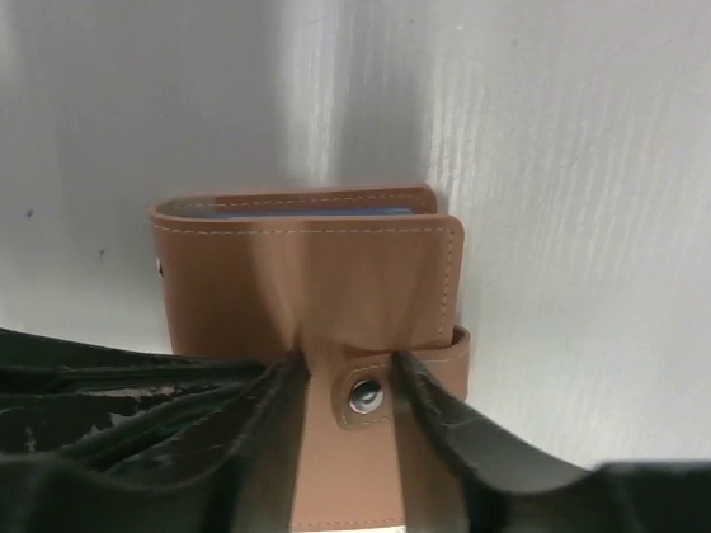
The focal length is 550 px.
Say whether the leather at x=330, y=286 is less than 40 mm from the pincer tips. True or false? true
